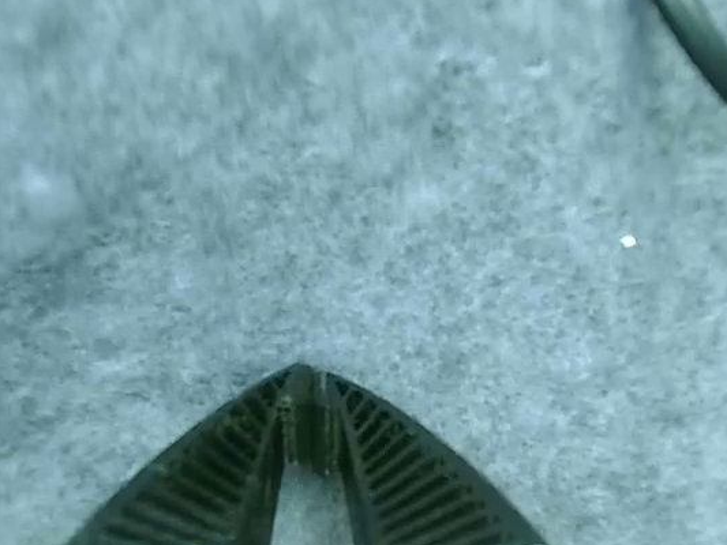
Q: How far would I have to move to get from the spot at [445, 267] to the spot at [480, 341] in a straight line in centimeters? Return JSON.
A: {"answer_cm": 1.9}
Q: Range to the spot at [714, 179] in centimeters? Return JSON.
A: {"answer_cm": 14.0}
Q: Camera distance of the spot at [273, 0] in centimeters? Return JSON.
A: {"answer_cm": 13.7}
